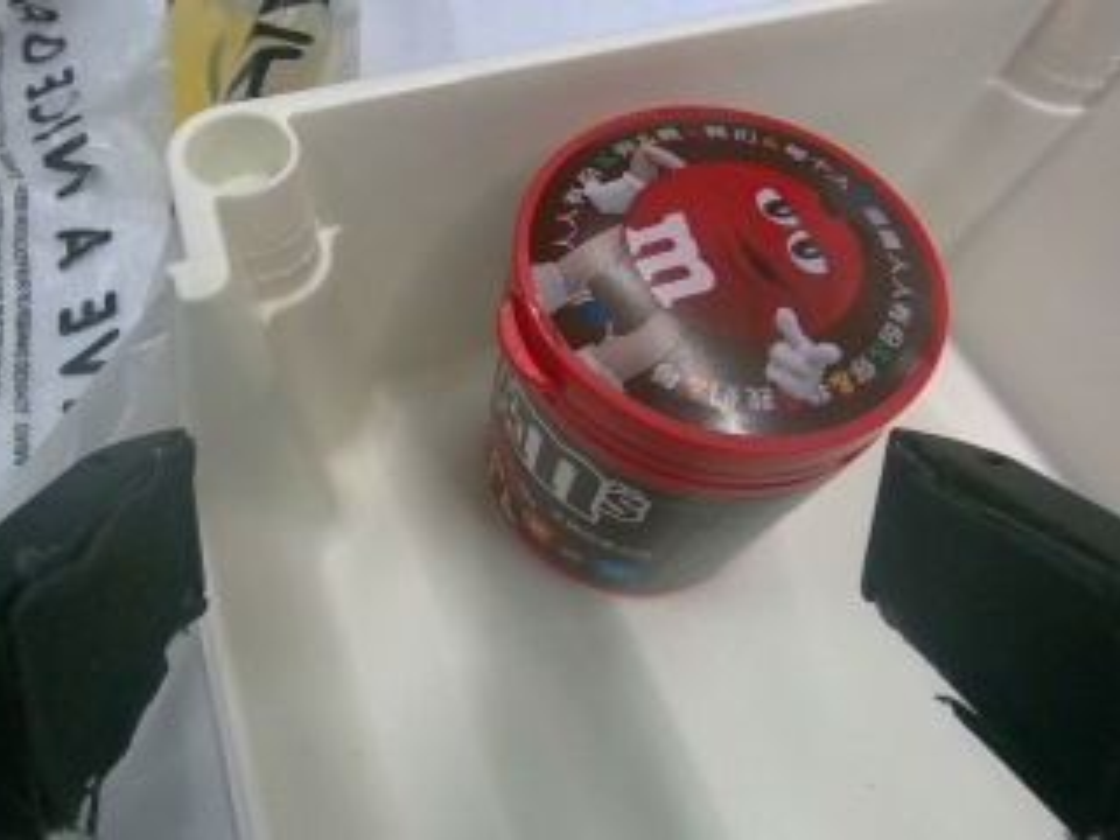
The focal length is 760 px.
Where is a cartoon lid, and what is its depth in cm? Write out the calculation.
Pixel: (733, 274)
Edge pixels: (530, 271), (939, 271)
Span in the image = 939 - 530 = 409 px
Actual span ≈ 6.1 cm
Depth = focal length * actual span / span in the image = 760 * 6.1 / 409 = 11.3 cm
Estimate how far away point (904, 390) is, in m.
0.10
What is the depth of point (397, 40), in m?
0.25
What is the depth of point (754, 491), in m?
0.11
